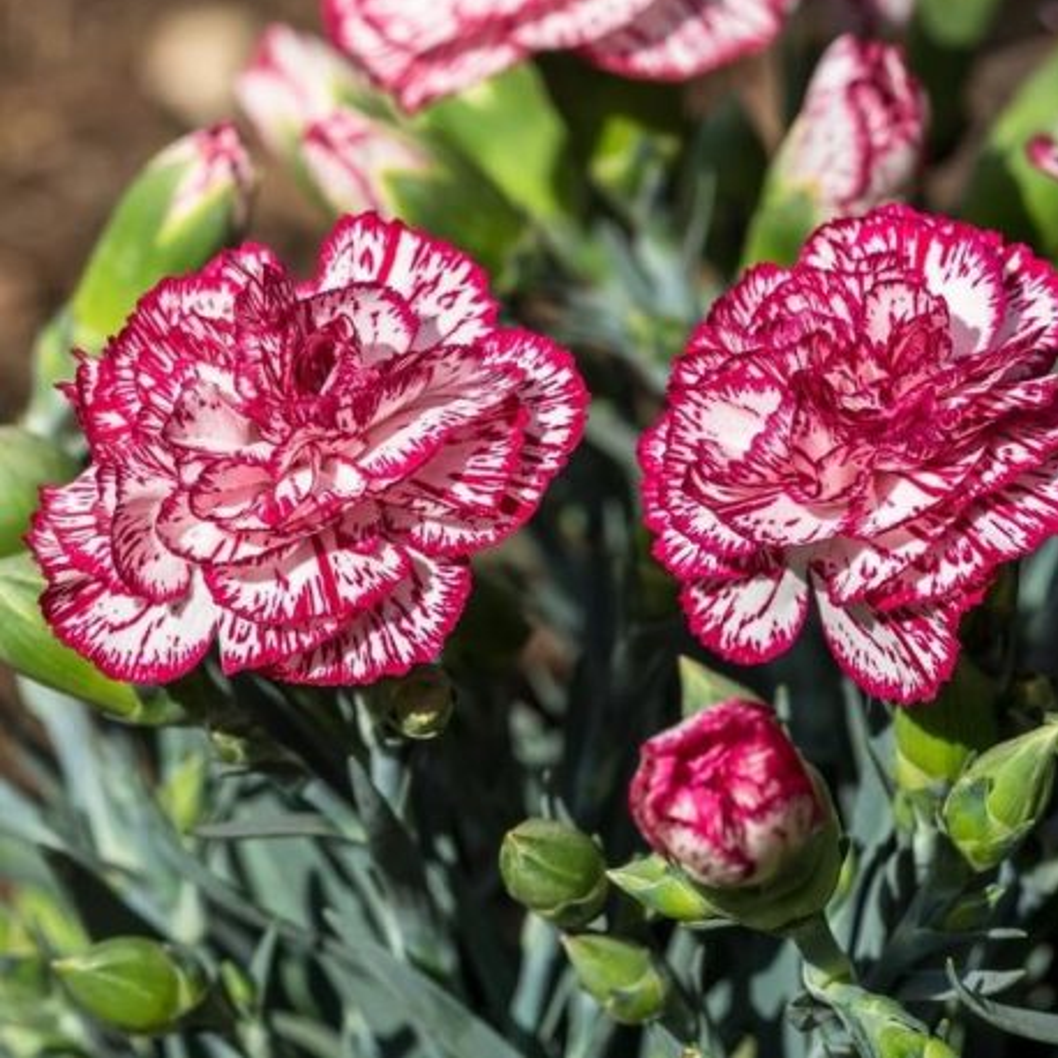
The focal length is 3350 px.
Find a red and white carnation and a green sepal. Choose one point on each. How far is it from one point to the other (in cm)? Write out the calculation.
Red and white carnation: at (299, 465), depth: about 29.2 cm
Green sepal: at (153, 241), depth: about 35.3 cm
Difference across the image: about 3.2 cm
Depth difference = 35.3 - 29.2 = 6.1 cm
Straight-line distance = sqrt(difference across the image^2 + depth difference^2) = sqrt(3.2^2 + 6.1^2) = 6.9 cm
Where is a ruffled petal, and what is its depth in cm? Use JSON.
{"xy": [714, 5], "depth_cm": 37.2}
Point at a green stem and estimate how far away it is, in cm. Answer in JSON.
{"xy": [823, 959], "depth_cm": 29.7}
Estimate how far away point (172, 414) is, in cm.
28.9
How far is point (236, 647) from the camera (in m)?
0.289
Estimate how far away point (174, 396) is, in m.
0.293
